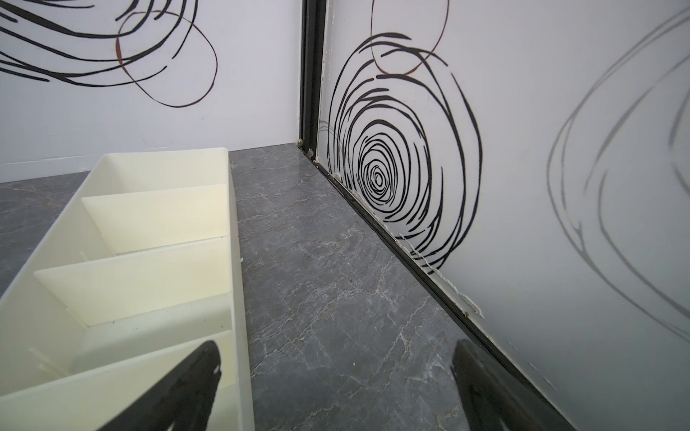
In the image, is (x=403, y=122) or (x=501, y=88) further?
(x=403, y=122)

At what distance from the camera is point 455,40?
24.4 cm

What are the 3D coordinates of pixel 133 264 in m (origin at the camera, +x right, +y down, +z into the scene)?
(-0.166, 0.038, 0.194)

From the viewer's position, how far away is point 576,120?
17.8 centimetres

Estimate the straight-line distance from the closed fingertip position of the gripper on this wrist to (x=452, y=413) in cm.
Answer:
14.2

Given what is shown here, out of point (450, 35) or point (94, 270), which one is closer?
point (94, 270)

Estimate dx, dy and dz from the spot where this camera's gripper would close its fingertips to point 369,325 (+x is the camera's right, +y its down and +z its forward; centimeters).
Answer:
(2.6, 4.7, 13.1)

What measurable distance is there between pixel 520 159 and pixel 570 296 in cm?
11.5

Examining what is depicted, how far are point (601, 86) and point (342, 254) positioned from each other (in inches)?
9.98

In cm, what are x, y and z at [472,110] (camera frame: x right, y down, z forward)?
(13.2, -9.7, 24.2)

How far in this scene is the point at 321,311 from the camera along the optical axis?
0.782ft

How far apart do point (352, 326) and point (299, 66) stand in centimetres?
44.9

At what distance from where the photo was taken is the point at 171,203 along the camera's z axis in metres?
0.250

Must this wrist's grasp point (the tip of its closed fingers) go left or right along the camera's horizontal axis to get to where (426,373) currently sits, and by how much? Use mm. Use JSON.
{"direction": "right", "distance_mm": 69}

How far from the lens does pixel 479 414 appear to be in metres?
0.081

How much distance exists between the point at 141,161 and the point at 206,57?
8.84 inches

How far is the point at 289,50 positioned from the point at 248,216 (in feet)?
1.004

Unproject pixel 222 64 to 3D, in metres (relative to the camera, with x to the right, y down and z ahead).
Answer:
(-0.203, -0.241, 0.417)

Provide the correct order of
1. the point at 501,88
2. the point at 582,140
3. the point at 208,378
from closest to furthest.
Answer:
the point at 208,378 → the point at 582,140 → the point at 501,88

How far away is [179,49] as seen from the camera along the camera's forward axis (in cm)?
37.7

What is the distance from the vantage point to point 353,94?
0.398 meters

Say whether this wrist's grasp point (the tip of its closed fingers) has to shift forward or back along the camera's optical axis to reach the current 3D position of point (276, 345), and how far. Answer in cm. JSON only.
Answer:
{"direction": "forward", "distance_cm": 11.9}

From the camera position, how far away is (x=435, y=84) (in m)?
0.274

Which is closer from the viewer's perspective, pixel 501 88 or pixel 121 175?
pixel 501 88

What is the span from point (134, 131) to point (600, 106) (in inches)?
22.73

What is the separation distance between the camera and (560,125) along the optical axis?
0.186 m

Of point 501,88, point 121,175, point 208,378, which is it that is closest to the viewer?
point 208,378
